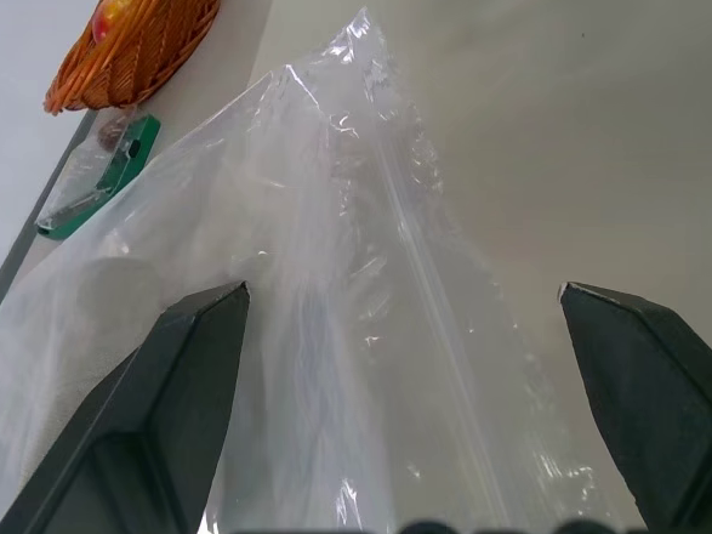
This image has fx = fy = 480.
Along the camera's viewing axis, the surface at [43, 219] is 43.1cm out.
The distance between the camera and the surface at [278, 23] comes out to 33.1cm.
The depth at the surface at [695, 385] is 6.1cm.
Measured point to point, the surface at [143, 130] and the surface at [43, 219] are 12.8cm apart.
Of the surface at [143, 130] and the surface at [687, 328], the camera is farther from the surface at [143, 130].
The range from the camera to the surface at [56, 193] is 45.1cm.
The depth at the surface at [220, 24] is 42.7cm.
